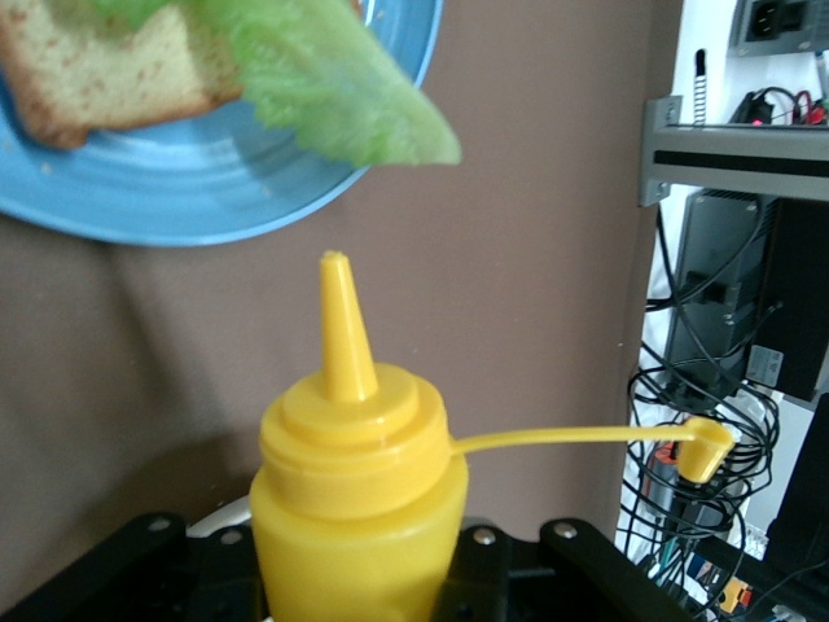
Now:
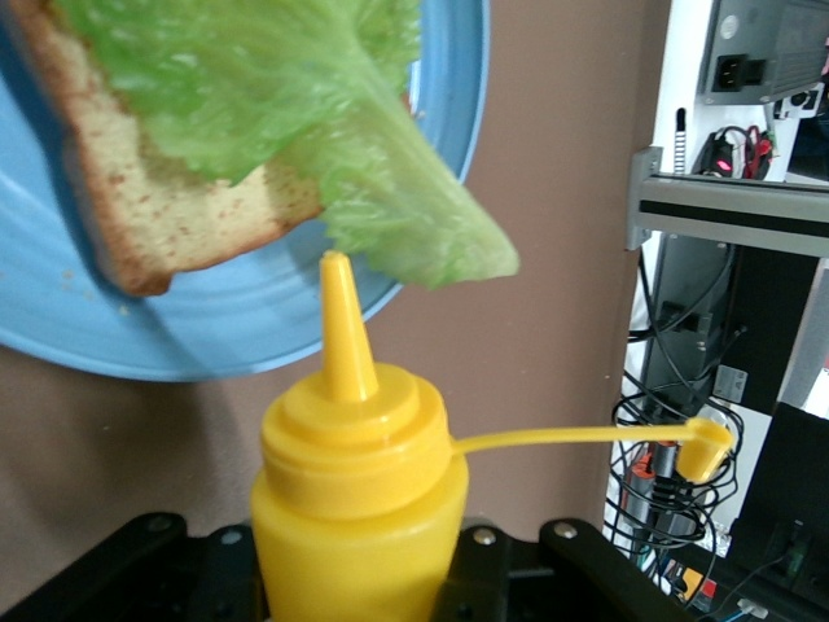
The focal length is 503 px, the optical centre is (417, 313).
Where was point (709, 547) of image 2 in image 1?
[736, 542]
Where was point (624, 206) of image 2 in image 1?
[637, 158]
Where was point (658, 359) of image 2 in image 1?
[682, 334]
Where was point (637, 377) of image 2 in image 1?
[659, 352]
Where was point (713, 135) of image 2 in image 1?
[750, 95]
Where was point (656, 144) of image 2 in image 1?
[675, 93]
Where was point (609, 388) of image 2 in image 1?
[623, 357]
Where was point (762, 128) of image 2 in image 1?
[815, 96]
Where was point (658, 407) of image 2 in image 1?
[682, 385]
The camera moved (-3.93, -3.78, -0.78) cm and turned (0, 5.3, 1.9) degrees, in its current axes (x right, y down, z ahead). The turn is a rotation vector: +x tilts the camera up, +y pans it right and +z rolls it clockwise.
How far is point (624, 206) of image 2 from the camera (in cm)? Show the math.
In image 1: (637, 158)
Lens distortion: small
With the camera's turn undone = (637, 158) rotated by (0, -5.3, -1.9) degrees = (579, 157)
Disparity in y = 157 - 206 = -49 px
Pixels from centre = 157 - 313 = -156 px
Depth = (focal length * move down - pixels from centre * move ahead) / disparity = (503 * (-3.78) - (-156) * (-0.78)) / (-49) = (-1901.34 - 121.68) / (-49) = -2023.02 / (-49) = 41.3 cm
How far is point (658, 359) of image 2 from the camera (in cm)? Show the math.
In image 1: (682, 334)
Lens distortion: small
With the camera's turn undone = (682, 334) rotated by (0, -5.3, -1.9) degrees = (626, 325)
Disparity in y = 325 - 359 = -34 px
Pixels from centre = 325 - 313 = 12 px
Depth = (focal length * move down - pixels from centre * move ahead) / disparity = (503 * (-3.78) - 12 * (-0.78)) / (-34) = (-1901.34 - (-9.36)) / (-34) = -1891.98 / (-34) = 55.6 cm
